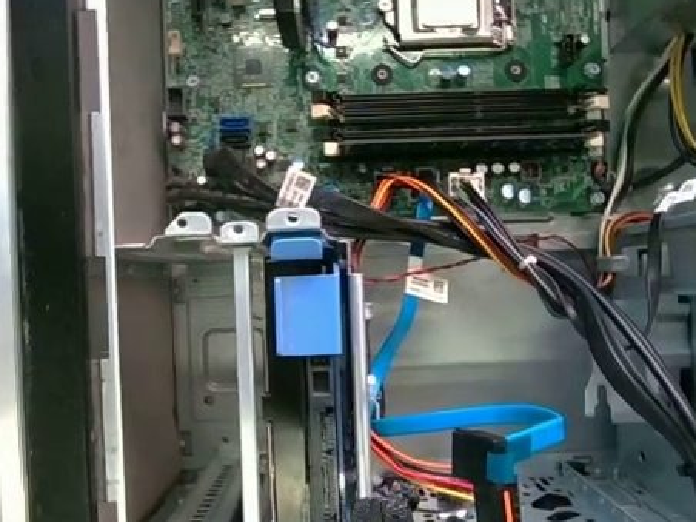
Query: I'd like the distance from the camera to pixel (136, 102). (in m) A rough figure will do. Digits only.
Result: 0.29
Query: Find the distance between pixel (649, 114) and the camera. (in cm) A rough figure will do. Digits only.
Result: 35
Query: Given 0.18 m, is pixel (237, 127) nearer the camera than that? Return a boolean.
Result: False
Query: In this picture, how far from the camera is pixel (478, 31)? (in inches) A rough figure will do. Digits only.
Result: 13
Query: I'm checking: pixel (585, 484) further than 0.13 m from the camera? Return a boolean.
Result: True
